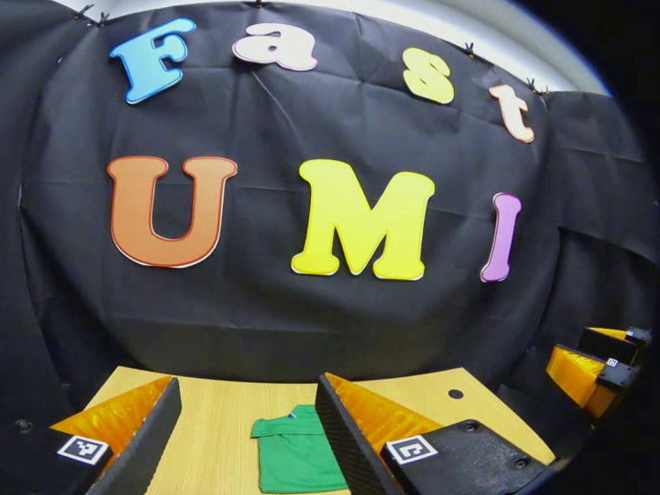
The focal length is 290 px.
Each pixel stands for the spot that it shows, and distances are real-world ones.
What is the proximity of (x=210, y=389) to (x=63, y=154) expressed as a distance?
78.5 centimetres

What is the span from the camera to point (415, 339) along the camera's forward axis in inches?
28.77

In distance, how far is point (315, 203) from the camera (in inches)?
24.89

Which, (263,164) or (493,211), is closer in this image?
(263,164)

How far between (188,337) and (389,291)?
51.0 centimetres

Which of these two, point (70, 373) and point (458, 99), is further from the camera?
point (458, 99)

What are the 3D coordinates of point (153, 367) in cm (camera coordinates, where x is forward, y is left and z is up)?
(56.6, 44.3, -36.0)

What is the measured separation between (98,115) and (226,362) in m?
0.821

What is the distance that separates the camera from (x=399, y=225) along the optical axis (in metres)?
0.680

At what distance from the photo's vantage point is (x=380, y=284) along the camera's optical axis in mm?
680

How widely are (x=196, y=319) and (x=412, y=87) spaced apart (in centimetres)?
92.0

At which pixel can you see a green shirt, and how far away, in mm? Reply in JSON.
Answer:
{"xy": [297, 460], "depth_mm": 384}

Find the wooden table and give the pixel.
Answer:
[213, 491]

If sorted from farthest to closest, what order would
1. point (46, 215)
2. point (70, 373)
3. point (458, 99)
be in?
point (458, 99), point (70, 373), point (46, 215)

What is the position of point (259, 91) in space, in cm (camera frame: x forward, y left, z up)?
(58.9, 14.3, 44.6)

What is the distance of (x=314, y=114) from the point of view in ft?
2.040

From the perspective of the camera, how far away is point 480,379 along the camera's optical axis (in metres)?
0.822

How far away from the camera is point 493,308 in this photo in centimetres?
79.5

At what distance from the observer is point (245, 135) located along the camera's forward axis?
0.599 metres
